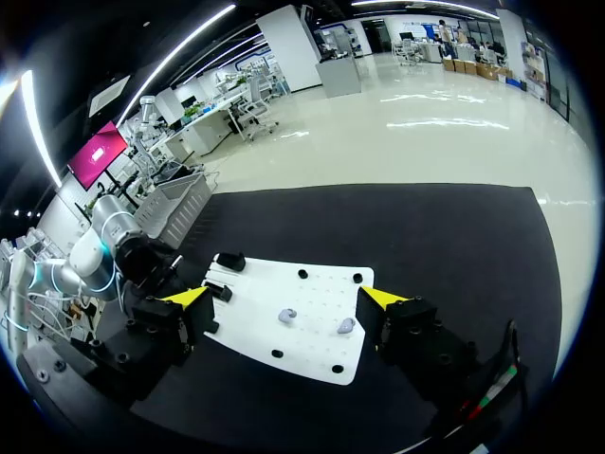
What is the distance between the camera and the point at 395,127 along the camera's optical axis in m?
1.90

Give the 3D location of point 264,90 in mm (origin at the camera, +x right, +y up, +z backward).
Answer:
(-885, 3297, -3968)

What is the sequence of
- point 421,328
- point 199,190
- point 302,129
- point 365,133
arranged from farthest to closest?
point 302,129
point 365,133
point 199,190
point 421,328

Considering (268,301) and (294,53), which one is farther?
(294,53)

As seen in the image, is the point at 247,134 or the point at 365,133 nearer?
the point at 365,133

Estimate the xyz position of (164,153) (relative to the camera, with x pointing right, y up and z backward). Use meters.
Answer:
(-3.032, 1.626, -3.449)

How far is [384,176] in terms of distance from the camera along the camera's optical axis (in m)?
1.48

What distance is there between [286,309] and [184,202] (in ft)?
1.33

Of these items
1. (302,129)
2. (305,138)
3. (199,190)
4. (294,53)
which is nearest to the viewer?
(199,190)

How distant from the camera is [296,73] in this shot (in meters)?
3.88

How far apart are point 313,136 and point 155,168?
236.6cm

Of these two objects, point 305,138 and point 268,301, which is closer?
point 268,301

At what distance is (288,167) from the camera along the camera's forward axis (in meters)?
2.05

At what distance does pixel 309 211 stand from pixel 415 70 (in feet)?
18.96

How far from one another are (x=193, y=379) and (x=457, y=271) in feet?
1.41

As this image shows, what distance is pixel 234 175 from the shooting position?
2372mm

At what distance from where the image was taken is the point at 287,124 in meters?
2.95

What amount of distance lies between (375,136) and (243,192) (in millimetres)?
1893

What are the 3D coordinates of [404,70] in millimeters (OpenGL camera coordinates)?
(2723, 3979, -3480)

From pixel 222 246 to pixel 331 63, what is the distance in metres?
3.86

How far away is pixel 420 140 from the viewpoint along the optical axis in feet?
5.28

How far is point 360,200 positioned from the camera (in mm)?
352

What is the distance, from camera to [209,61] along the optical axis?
12.517 ft
